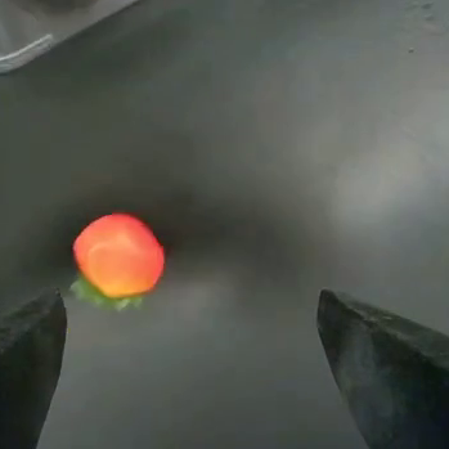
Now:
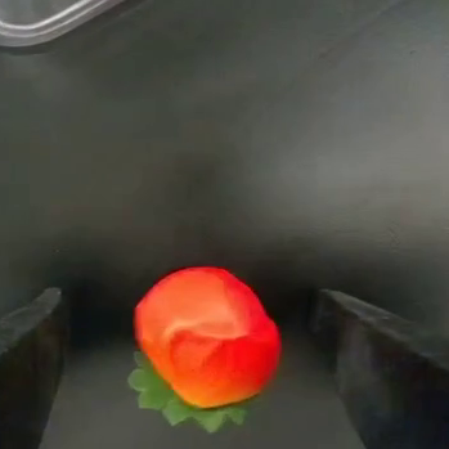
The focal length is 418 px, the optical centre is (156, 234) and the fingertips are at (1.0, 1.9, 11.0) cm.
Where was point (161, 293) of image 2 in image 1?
[89, 230]
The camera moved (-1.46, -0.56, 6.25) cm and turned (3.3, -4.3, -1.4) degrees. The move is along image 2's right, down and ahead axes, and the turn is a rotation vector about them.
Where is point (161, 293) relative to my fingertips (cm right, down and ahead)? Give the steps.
Match in image 1: (89, 230)
Lens distortion: small
With the camera's turn undone = (89, 230) rotated by (-3.3, 4.3, 1.4) degrees = (121, 253)
Parallax in x = 121 - 161 = -40 px
Pixels from centre = 121 - 156 = -35 px
Depth = (focal length × move right - pixels from centre × move ahead) / parallax = (418 × (-1.46) - (-35) × 6.25) / (-40) = (-610.28 - (-218.75)) / (-40) = -391.53 / (-40) = 9.8 cm
Right of the camera = (x - centre x) × depth / focal length = (161 - 156) × 9.8 / 418 = 0.1 cm
Down from the camera = (y - centre y) × depth / focal length = (293 - 234) × 9.8 / 418 = 1.4 cm
From the fingertips = (right, down, depth) - fingertips = (0.1, 1.4, 9.8) - (1.0, 1.9, 11.0) = (-0.9, -0.5, -1.2) cm
If I closed now, would that point be between the fingertips? yes
